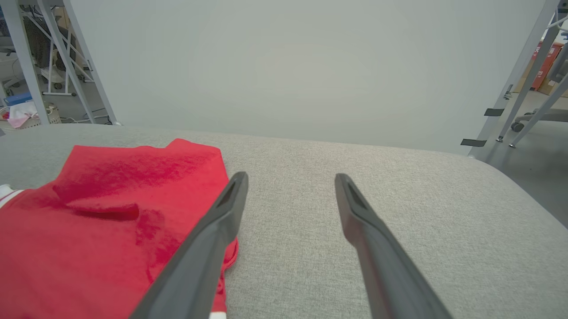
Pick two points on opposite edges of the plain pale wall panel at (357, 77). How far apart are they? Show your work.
Real span ≈ 117.6 cm
Opposite edges: (100, 77), (508, 77)
Span in pixels = 508 − 100 = 408 px
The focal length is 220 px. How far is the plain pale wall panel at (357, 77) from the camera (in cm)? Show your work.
Depth = focal length × real span / span in pixels = 220 × 117.6 / 408 = 63.4 cm
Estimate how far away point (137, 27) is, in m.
0.589
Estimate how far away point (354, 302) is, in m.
0.179
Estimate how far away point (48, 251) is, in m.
0.202
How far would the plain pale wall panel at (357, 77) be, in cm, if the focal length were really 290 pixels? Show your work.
Depth = focal length × real span / span in pixels = 290 × 117.6 / 408 = 83.6 cm
